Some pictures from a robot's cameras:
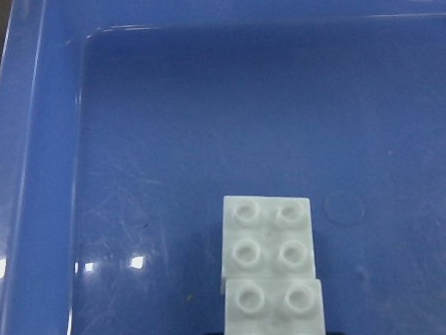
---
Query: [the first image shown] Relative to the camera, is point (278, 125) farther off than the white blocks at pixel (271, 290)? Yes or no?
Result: yes
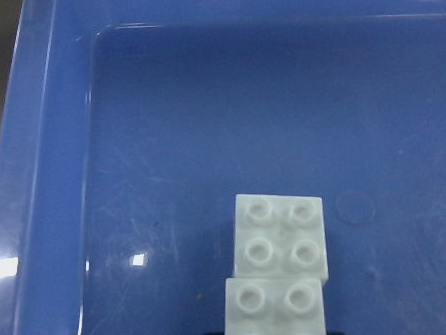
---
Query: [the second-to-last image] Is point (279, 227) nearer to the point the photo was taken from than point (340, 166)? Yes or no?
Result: yes
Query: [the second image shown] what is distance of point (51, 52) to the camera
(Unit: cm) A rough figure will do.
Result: About 20 cm from the camera.
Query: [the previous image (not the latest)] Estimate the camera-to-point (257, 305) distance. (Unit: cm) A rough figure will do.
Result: Roughly 14 cm.
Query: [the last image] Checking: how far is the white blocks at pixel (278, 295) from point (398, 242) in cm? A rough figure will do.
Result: Looks like 6 cm.
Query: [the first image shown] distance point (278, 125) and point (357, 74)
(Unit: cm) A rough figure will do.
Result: They're about 5 cm apart.
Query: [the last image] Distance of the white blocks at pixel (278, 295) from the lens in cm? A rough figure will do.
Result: The white blocks at pixel (278, 295) sits about 15 cm away.
